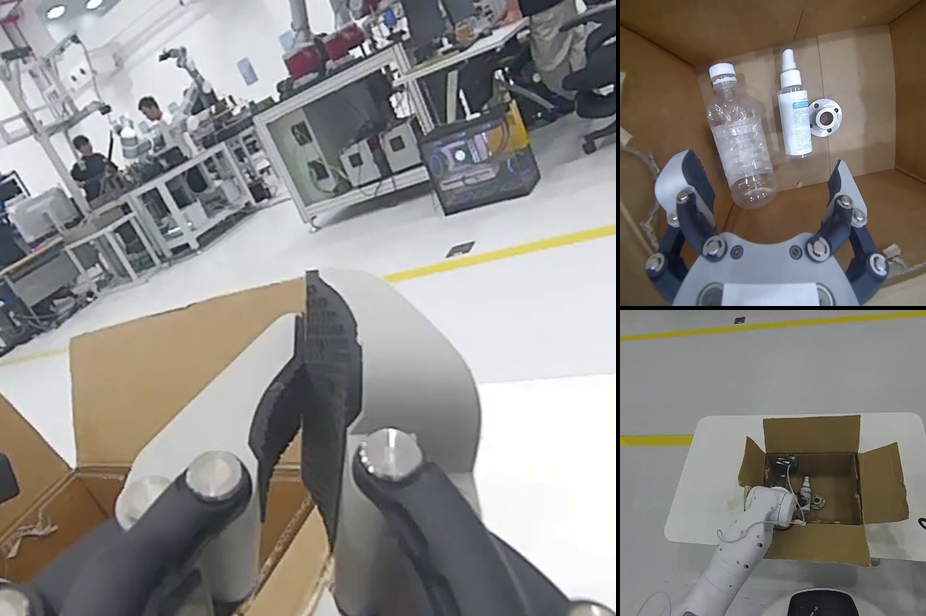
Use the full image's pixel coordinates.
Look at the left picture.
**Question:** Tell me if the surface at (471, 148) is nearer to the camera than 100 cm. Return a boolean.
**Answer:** False

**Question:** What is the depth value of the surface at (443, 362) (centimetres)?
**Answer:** It's roughly 10.0 cm from the lens.

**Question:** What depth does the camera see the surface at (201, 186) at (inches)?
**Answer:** Depth: 207.6 in.

